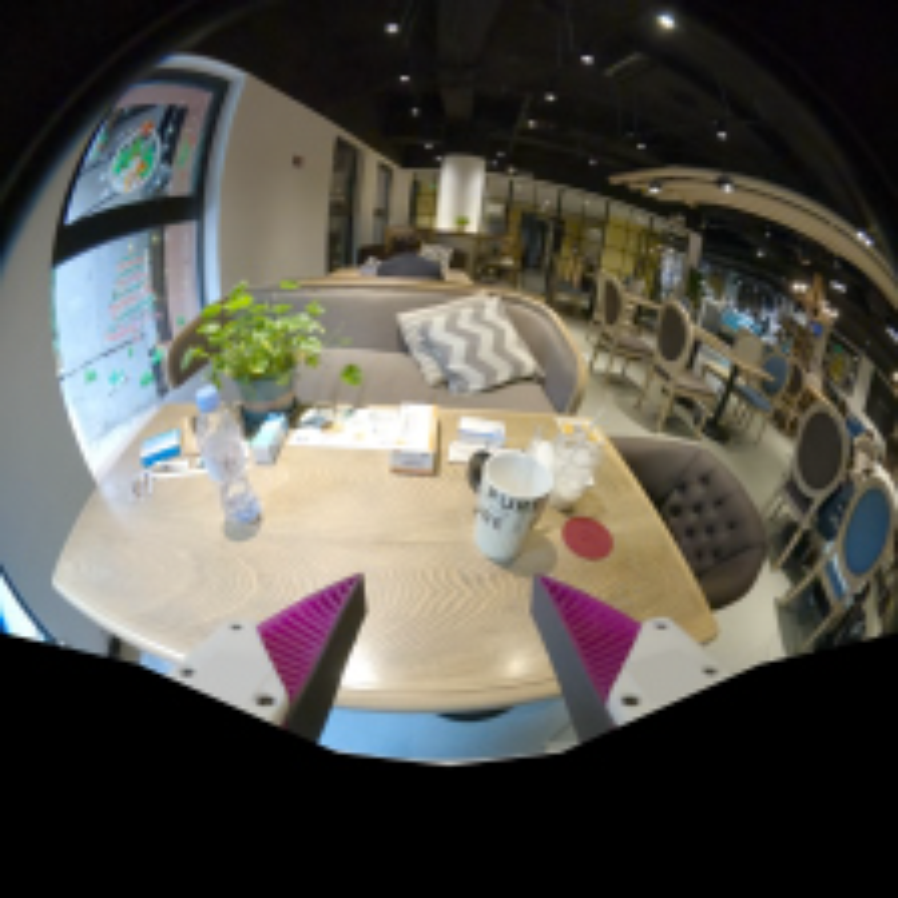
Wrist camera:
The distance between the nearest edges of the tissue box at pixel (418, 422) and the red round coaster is 24.3 cm.
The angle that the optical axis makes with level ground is 36 deg.
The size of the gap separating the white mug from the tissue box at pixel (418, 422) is 9.6 cm.
